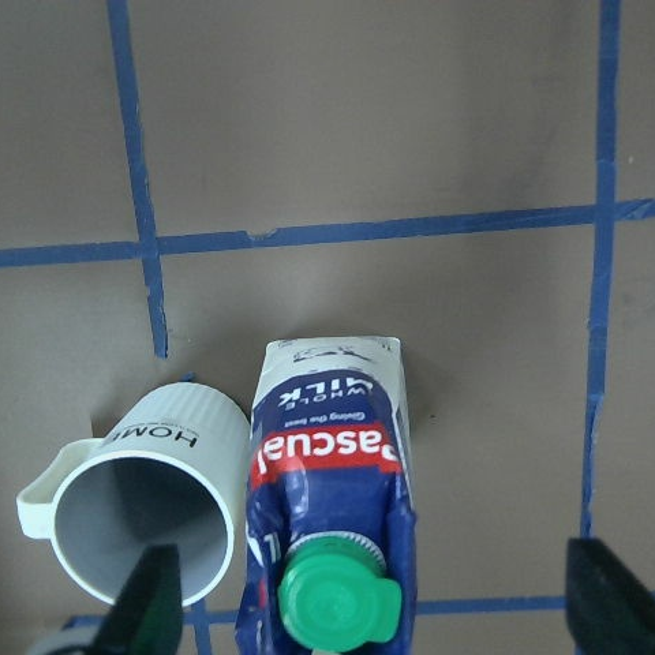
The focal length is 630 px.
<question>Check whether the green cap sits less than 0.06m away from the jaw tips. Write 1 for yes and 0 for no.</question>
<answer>1</answer>
